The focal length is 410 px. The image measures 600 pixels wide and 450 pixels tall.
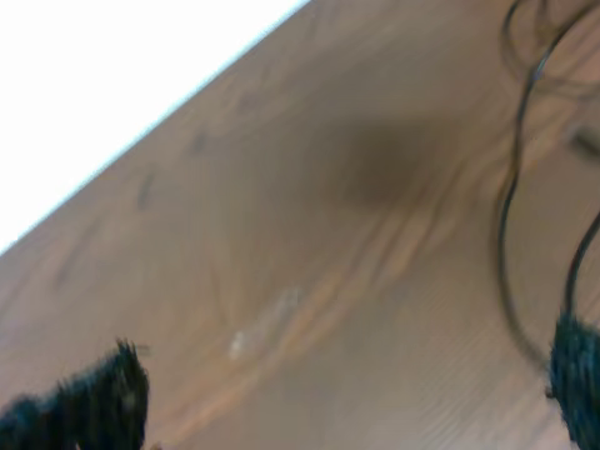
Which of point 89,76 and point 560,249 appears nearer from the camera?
point 560,249

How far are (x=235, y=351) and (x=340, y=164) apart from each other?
0.210 m

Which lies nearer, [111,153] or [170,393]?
[170,393]

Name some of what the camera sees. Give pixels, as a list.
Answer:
- thin black cord (503, 249)

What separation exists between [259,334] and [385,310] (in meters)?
0.121

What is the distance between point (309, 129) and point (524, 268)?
256mm

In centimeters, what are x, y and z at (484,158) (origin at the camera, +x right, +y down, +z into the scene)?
(17.1, -6.2, 36.2)

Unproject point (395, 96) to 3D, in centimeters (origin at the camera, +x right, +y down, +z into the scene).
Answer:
(10.1, -13.5, 41.8)

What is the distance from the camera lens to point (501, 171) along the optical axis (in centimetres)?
35.2

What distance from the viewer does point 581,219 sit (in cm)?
31.4

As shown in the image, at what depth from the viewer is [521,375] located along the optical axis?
0.968ft

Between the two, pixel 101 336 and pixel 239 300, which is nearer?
pixel 239 300

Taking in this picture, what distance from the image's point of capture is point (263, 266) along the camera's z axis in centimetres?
40.7

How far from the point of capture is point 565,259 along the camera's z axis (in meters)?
0.309

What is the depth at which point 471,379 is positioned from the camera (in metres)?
0.307

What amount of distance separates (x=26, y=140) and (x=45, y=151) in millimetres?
23

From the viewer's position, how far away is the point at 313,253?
39.3 cm

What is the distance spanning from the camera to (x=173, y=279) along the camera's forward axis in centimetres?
44.1
